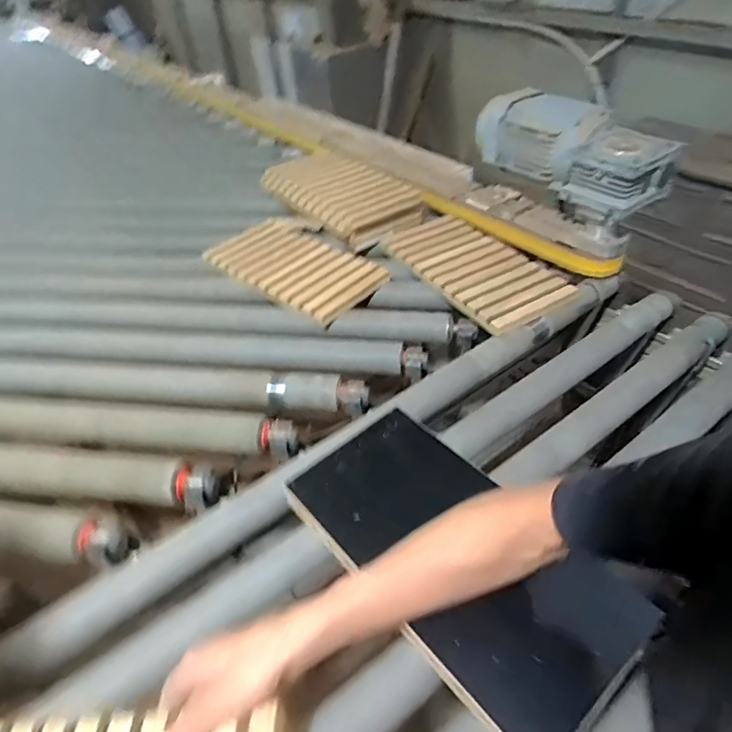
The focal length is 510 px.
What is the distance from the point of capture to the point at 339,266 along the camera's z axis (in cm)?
95.9

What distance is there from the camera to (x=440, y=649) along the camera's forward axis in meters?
0.442

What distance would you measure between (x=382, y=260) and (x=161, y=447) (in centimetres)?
54.6

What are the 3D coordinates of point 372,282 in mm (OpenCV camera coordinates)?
(13, -154, 938)

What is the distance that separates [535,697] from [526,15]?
6.535 feet

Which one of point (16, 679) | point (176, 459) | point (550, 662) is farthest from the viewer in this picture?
point (176, 459)

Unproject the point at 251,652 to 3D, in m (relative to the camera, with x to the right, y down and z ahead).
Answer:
(-0.084, 0.210, 0.372)

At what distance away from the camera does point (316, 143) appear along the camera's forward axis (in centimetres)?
144.1

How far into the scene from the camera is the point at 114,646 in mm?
551

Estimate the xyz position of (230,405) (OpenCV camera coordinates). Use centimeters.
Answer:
(-21.3, 6.1, 79.2)

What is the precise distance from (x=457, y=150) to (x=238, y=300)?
1.911 m

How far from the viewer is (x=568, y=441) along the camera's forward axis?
681 mm

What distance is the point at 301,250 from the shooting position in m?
1.001

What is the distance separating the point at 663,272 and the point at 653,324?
976 millimetres

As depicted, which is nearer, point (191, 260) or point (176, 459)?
point (176, 459)

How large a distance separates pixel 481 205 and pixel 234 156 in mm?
950

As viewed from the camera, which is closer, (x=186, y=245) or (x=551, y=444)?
(x=551, y=444)

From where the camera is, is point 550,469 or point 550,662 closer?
point 550,662

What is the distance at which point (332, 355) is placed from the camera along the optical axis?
0.865 meters

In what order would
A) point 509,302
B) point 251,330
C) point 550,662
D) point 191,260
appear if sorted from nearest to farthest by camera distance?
point 550,662 < point 509,302 < point 251,330 < point 191,260

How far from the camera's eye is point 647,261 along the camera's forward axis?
1.643 metres

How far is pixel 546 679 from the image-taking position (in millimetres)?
430

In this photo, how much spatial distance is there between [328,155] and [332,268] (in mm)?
575
